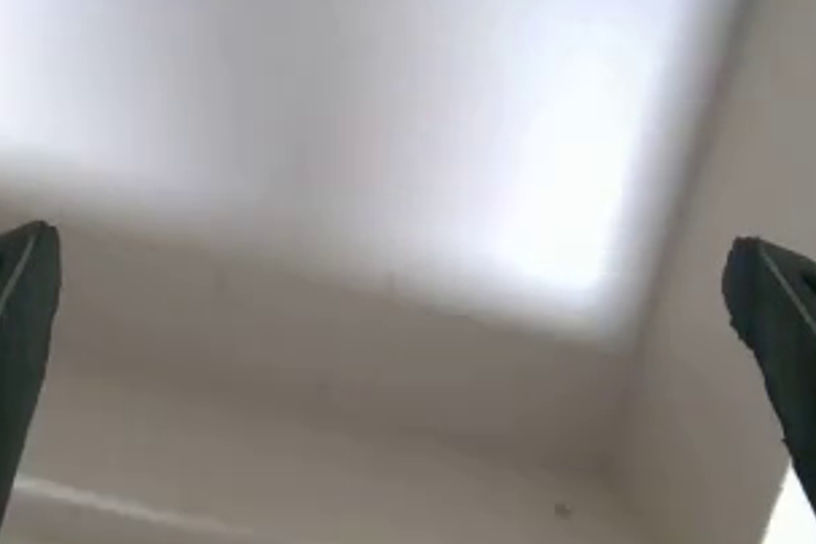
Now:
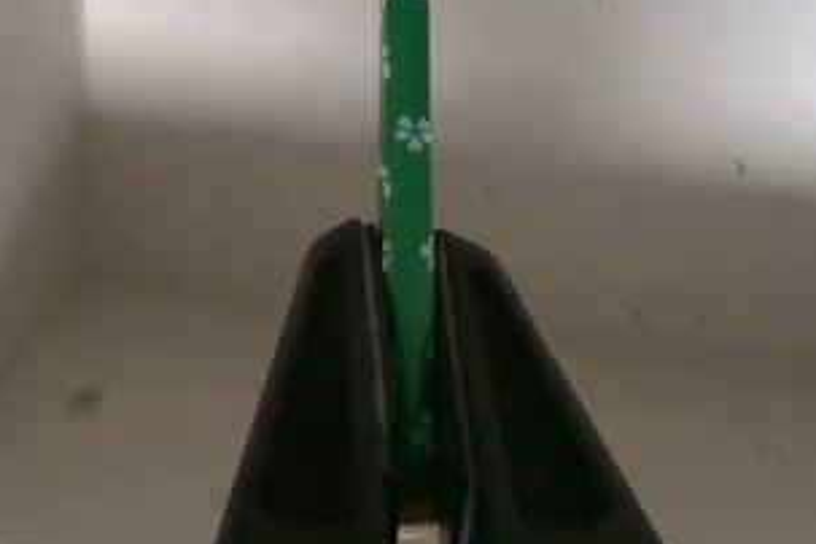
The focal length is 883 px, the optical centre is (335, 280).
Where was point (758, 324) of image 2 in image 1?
[407, 402]
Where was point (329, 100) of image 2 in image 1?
[118, 202]
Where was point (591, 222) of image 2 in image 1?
[292, 310]
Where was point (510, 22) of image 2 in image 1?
[243, 162]
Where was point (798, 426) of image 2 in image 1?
[419, 466]
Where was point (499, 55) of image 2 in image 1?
[234, 183]
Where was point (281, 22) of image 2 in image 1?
[88, 140]
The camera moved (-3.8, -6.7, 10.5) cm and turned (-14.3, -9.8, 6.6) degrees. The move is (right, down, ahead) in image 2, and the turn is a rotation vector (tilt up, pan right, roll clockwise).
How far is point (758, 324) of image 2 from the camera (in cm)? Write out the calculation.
Same point in image 1: (407, 402)
Lens distortion: small
Without the rotation = (407, 402) rotated by (14.3, 9.8, -6.6) degrees = (564, 162)
Parallax in x = 564 - 758 = -194 px
Pixels from centre = 564 - 335 = 229 px
Depth = (focal length * move right - pixels from centre * move ahead) / parallax = (883 * (-3.8) - 229 * 10.5) / (-194) = (-3355.4 - 2404.5) / (-194) = -5759.9 / (-194) = 29.7 cm
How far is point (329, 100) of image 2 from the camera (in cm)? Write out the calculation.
Same point in image 1: (118, 202)
Lens distortion: small
Without the rotation = (118, 202) rotated by (14.3, 9.8, -6.6) degrees = (246, -6)
Parallax in y = -6 - 100 = -106 px
Pixels from centre = -6 - 280 = -286 px
Depth = (focal length * move down - pixels from centre * move ahead) / parallax = (883 * (-6.7) - (-286) * 10.5) / (-106) = (-5916.1 - (-3003)) / (-106) = -2913.1 / (-106) = 27.5 cm
